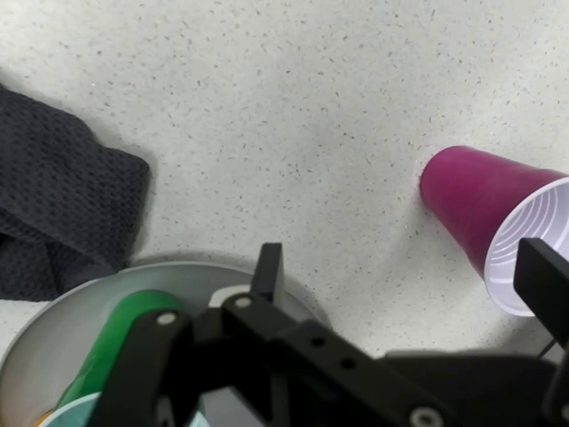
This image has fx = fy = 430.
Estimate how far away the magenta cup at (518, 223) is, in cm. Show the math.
Real span: about 8.3 cm
Edges: (498, 304), (532, 167)
Span in the image = sqrt((532 - 498)^2 + (304 - 167)^2) = 141 px
Distance = focal length * real span / span in the image = 430 * 8.3 / 141 = 25.3 cm
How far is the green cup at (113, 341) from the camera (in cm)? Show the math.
Real span: about 9.7 cm
Edges: (60, 397), (163, 291)
Span in the image = sqrt((163 - 60)^2 + (397 - 291)^2) = 148 px
Distance = focal length * real span / span in the image = 430 * 9.7 / 148 = 28.2 cm
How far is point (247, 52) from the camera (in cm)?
27.5
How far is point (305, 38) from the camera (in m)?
0.280
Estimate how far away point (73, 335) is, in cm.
32.3
